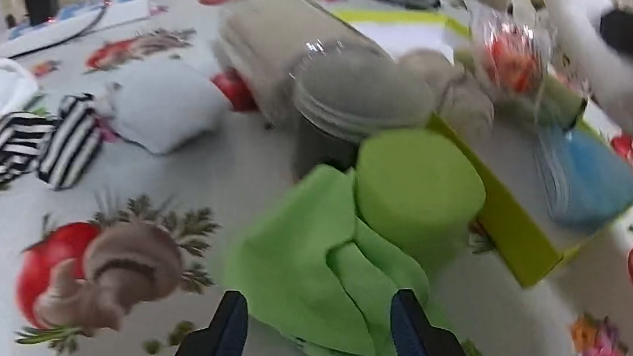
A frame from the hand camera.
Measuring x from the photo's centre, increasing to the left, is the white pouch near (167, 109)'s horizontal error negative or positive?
positive
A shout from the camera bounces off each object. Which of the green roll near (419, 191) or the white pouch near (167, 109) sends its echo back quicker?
the green roll
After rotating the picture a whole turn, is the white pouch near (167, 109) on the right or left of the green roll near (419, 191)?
left
